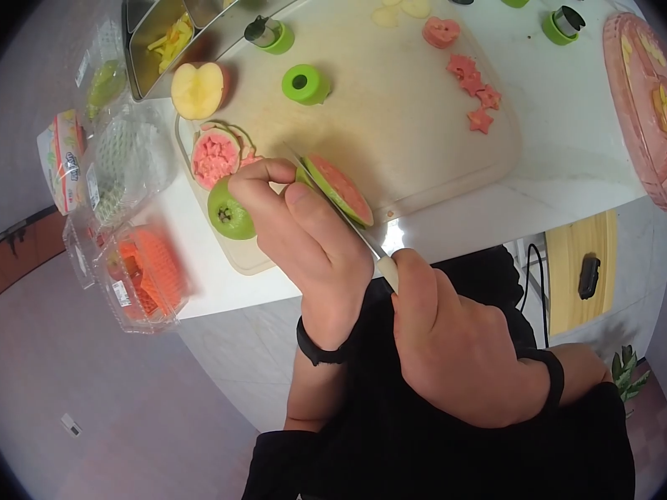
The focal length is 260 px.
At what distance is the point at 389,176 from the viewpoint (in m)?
0.205

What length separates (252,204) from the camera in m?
0.155

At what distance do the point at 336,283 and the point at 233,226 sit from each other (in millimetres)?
121

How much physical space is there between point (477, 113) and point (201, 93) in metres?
0.243

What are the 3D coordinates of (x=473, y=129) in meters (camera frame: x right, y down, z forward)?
(0.109, -0.096, 0.165)

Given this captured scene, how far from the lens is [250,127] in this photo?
0.222 metres

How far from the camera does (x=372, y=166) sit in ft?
0.675

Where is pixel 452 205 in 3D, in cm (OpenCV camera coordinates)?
(10.0, -3.9, 19.9)

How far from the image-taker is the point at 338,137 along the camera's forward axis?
204 millimetres

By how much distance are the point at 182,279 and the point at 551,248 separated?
2.396ft

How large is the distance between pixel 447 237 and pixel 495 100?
129 millimetres

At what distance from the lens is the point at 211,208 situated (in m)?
0.236

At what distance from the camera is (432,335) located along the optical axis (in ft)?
0.439

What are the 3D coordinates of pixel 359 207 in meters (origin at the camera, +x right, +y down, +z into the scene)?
(0.019, -0.031, 0.186)

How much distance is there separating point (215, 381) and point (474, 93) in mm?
2766

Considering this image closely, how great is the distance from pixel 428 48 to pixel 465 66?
3.4cm

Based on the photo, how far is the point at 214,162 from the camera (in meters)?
0.236

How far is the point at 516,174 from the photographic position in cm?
17.1
